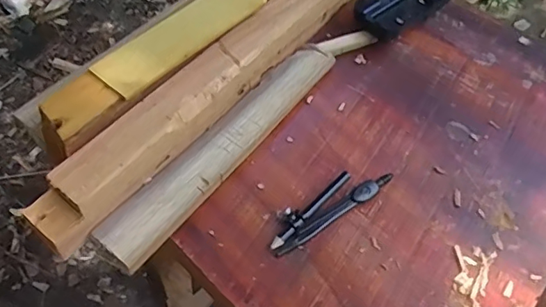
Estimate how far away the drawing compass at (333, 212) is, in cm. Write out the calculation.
Opposite edges: (272, 252), (390, 172)
True size ~ 10.3 cm
Size in the image = sqrt((390 - 272)**2 + (252 - 172)**2) = 143 px
Focal length ~ 510 px
Distance from the camera = focal length * true size / size in the image = 510 * 10.3 / 143 = 36.7 cm
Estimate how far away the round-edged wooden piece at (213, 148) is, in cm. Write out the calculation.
Opposite edges: (316, 49), (110, 256)
True size ~ 22.4 cm
Size in the image = sqrt((316 - 110)**2 + (256 - 49)**2) = 292 px
Distance from the camera = focal length * true size / size in the image = 510 * 22.4 / 292 = 39.1 cm
